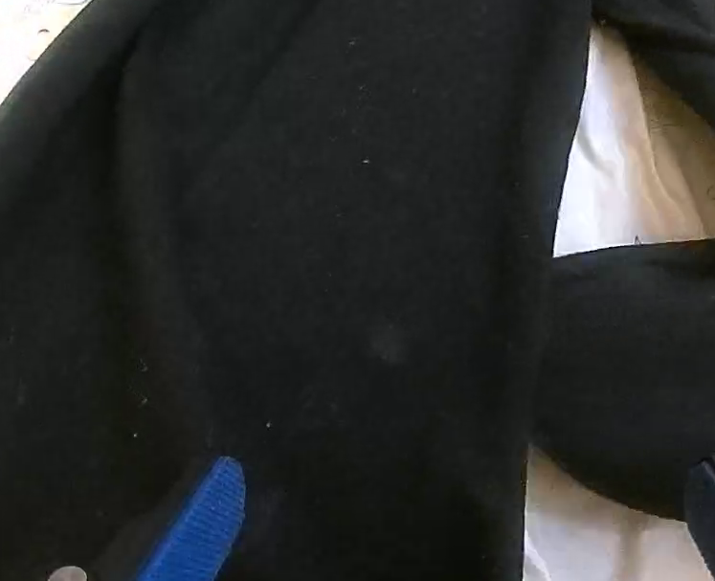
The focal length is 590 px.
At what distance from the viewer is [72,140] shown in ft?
0.617

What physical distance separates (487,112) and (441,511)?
0.161 metres

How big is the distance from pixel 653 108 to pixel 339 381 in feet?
0.686

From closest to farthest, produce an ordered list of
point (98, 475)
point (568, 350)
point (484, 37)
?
point (98, 475), point (568, 350), point (484, 37)

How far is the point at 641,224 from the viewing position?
0.231m

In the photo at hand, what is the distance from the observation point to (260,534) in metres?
0.157

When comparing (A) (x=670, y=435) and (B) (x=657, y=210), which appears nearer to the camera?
(A) (x=670, y=435)

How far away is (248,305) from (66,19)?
6.95 inches

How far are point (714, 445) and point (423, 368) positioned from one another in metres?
0.104

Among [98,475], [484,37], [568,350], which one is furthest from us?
[484,37]

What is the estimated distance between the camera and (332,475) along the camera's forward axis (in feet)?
0.558

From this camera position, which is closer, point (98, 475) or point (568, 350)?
point (98, 475)

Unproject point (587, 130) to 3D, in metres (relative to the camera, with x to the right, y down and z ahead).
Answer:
(0.104, -0.075, 0.250)

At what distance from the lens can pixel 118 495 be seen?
0.155 metres

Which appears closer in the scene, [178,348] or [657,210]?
[178,348]

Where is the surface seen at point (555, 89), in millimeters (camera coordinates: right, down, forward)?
(90, -95, 254)

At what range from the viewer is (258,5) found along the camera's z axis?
0.231 m

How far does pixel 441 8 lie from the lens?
0.256m

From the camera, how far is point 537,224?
0.719 feet

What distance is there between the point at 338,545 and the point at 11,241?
0.142 meters

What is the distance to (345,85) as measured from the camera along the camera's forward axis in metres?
0.226

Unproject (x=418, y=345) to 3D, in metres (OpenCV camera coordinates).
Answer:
(0.020, 0.018, 0.192)
